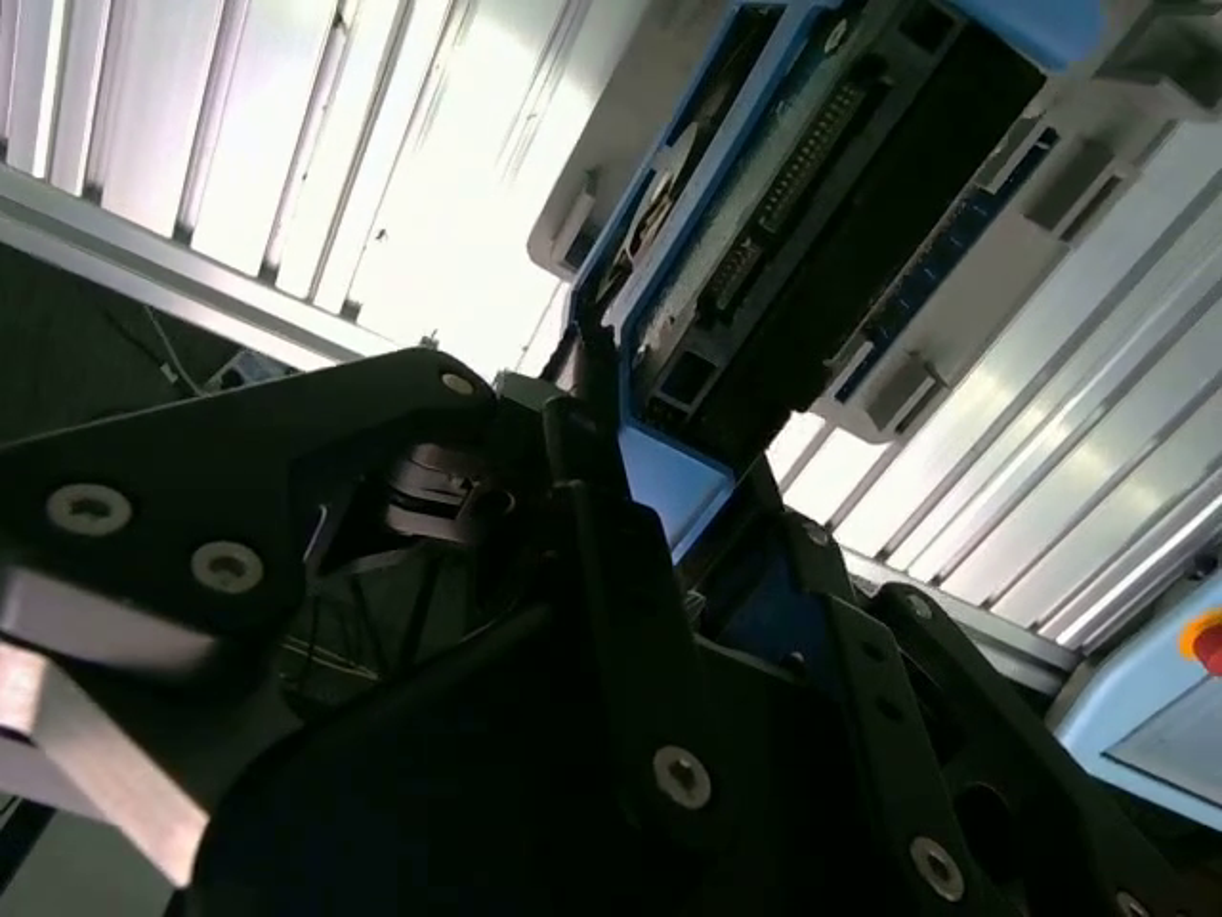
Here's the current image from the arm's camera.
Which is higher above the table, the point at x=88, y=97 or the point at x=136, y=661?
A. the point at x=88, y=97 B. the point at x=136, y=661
B
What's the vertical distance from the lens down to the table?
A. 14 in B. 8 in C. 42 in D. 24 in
A
